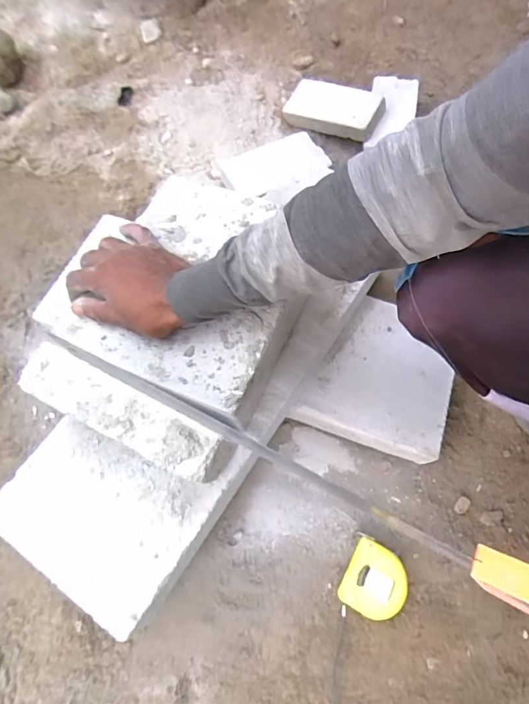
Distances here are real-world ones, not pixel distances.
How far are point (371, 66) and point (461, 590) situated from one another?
42.09 inches

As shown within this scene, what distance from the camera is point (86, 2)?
1126 millimetres

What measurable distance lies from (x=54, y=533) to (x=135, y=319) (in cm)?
24.4

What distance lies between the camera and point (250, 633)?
584 millimetres

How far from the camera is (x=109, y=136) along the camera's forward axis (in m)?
0.910

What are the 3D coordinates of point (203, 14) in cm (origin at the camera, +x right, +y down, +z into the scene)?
(-16.5, -94.2, 106.5)

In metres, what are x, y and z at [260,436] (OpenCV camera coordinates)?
(0.002, 0.088, 0.506)

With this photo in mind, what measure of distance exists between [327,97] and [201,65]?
1.257 feet

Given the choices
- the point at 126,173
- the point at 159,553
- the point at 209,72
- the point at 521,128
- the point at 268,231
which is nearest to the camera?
the point at 521,128

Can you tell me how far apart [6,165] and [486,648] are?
1160mm

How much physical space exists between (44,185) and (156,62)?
453mm

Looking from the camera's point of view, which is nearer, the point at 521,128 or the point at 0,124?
the point at 521,128

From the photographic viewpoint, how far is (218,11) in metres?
1.043

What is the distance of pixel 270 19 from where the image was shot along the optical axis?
3.310 ft

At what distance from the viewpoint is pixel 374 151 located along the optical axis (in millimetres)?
273

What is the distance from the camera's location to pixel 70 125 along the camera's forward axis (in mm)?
926

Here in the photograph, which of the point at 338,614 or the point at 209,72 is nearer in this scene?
the point at 338,614

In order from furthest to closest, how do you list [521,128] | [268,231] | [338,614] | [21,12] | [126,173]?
[21,12] → [126,173] → [338,614] → [268,231] → [521,128]

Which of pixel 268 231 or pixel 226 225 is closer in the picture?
pixel 268 231

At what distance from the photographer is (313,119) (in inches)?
31.43

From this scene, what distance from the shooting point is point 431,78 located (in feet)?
2.826

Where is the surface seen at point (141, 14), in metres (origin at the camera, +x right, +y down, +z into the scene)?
(-0.337, -0.949, 1.099)

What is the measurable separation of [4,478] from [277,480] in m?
0.394
